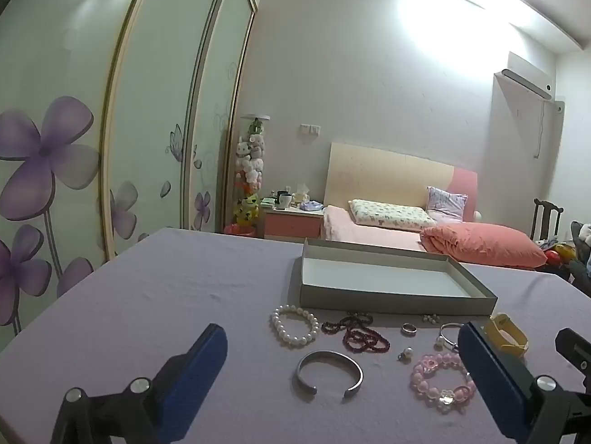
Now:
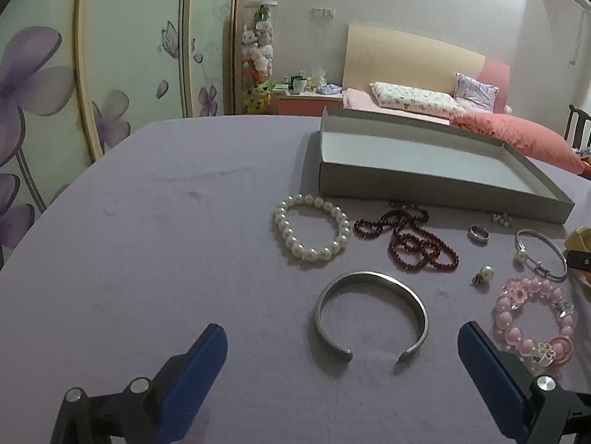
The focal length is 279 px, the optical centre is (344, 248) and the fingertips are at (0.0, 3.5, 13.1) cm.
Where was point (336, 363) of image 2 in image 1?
[307, 395]
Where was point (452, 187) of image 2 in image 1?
[394, 300]
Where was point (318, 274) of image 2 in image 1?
[298, 351]
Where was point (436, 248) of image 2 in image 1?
[375, 339]
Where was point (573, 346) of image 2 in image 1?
[472, 392]
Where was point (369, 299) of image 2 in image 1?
[328, 366]
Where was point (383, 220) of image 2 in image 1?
[341, 322]
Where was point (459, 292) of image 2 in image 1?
[387, 364]
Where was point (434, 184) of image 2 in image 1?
[380, 298]
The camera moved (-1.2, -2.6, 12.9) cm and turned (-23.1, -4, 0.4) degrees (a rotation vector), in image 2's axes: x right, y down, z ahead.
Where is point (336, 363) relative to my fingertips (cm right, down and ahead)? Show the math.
In image 1: (307, 395)
Lens distortion: too large to triangulate
Depth ≈ 14.0 cm
Right of the camera ≈ -0.4 cm
Down from the camera ≈ 6.1 cm
Offset = (right, down, depth) - fingertips = (-0.4, 6.1, 14.0) - (0.0, 3.5, 13.1) = (-0.4, 2.6, 0.9) cm
Between the fingers? no
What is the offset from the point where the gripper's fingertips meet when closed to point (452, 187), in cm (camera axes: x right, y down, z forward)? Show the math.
In image 1: (394, 300)
Lens distortion: too large to triangulate
Depth ≈ 25.1 cm
Right of the camera ≈ 10.5 cm
Down from the camera ≈ -5.9 cm
Offset = (right, down, depth) - fingertips = (10.5, -5.9, 25.1) - (0.0, 3.5, 13.1) = (10.5, -9.4, 12.0) cm
Between the fingers? no
